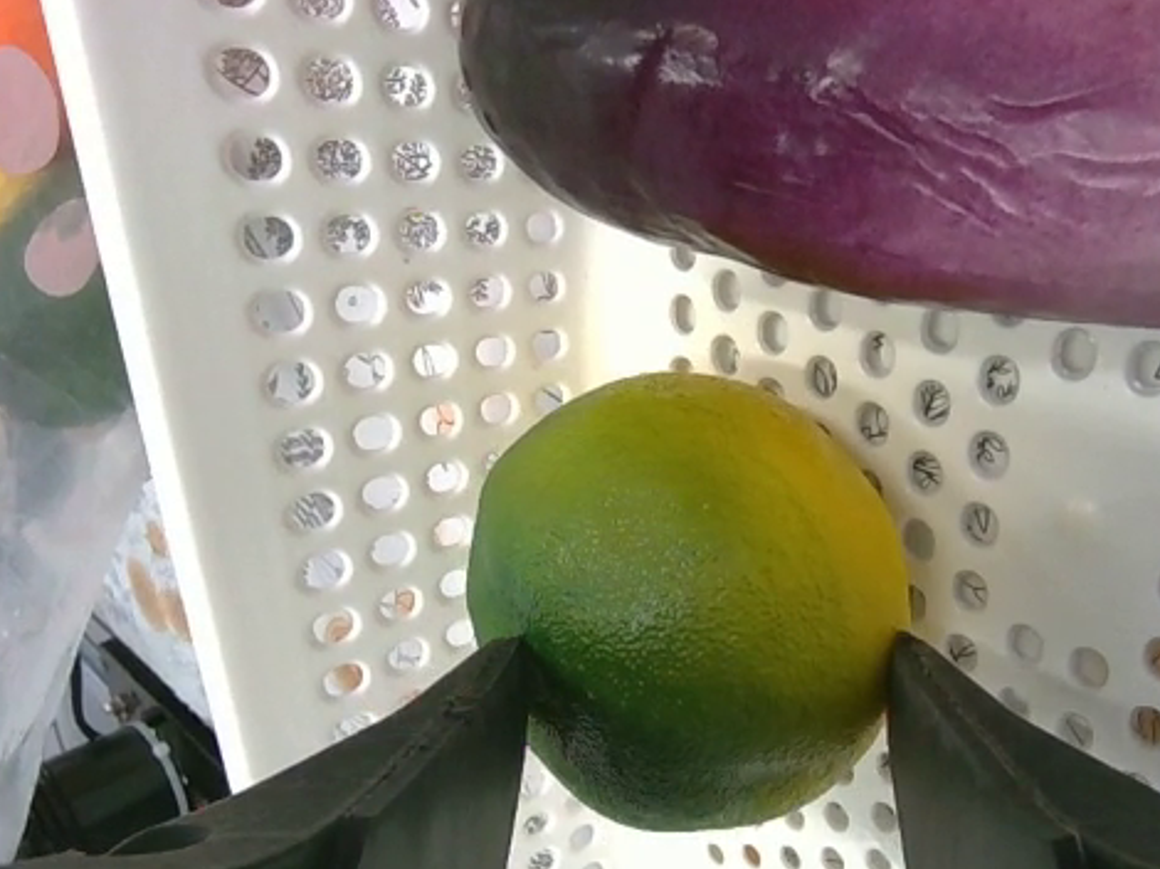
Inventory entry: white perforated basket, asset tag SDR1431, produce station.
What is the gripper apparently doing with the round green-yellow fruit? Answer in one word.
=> Grasping
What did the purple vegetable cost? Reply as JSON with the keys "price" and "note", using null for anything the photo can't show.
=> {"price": null, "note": "The photo does not show what it cost."}
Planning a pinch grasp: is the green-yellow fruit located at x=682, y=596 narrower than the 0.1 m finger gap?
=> yes
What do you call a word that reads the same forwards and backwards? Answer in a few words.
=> A palindrome
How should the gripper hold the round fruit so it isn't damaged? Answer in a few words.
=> Gently, without squeezing hard
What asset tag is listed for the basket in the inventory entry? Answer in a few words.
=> SDR1431
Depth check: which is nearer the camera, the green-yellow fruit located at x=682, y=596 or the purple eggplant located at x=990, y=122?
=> purple eggplant
